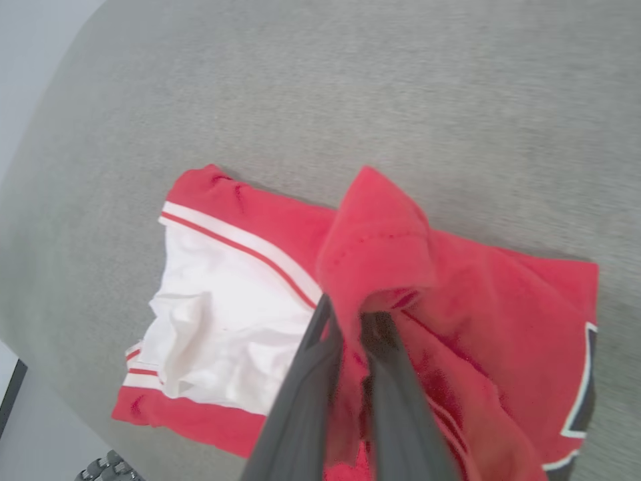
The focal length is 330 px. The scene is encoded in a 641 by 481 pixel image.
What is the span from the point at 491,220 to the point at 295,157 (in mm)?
141

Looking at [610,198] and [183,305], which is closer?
[610,198]

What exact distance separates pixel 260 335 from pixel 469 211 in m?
0.14

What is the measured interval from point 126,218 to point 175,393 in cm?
19.3

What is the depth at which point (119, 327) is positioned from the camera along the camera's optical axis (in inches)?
11.75

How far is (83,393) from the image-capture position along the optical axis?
0.31 meters

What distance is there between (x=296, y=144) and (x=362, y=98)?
58 mm

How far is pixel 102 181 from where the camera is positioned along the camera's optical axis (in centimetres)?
35.1

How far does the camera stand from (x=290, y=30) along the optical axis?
0.29 metres

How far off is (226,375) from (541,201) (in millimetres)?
197

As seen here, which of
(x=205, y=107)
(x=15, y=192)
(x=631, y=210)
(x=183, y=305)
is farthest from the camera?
(x=15, y=192)

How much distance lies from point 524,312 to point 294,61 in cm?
25.5

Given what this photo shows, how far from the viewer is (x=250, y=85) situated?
291 mm

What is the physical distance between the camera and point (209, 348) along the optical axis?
0.658 feet

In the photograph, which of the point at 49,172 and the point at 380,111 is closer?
the point at 380,111

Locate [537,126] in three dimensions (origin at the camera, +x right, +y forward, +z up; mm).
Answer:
(125, 177, 65)

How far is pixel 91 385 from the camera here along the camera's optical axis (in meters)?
0.31

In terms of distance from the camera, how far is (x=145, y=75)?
360 millimetres

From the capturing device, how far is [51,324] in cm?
35.8

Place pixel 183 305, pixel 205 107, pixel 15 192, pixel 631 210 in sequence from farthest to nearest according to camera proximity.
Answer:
pixel 15 192 → pixel 205 107 → pixel 183 305 → pixel 631 210

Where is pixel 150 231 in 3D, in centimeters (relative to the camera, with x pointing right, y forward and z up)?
(-15.0, 30.1, 0.8)

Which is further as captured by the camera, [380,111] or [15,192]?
[15,192]

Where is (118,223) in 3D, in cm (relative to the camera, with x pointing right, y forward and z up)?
(-19.4, 32.7, 1.6)
